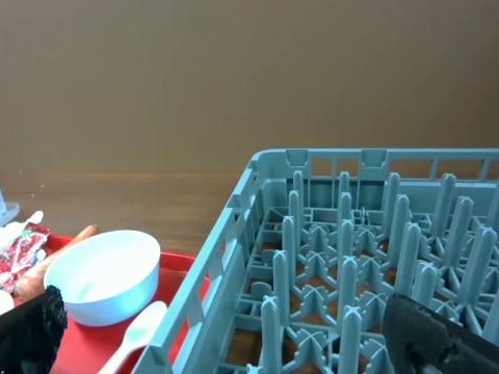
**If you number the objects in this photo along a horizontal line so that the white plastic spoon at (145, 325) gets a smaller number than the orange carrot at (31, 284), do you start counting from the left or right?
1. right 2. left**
1

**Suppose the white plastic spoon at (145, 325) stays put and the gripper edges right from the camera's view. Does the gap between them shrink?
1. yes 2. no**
2

